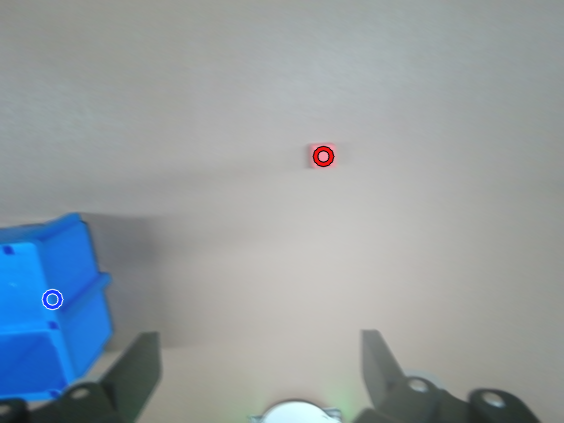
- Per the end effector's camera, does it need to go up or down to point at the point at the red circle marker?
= up
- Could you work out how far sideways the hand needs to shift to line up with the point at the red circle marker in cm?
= right by 7.4
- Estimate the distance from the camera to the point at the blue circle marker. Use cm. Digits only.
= 45.9
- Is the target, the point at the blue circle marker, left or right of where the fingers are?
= left
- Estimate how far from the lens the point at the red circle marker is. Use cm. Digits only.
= 52.3
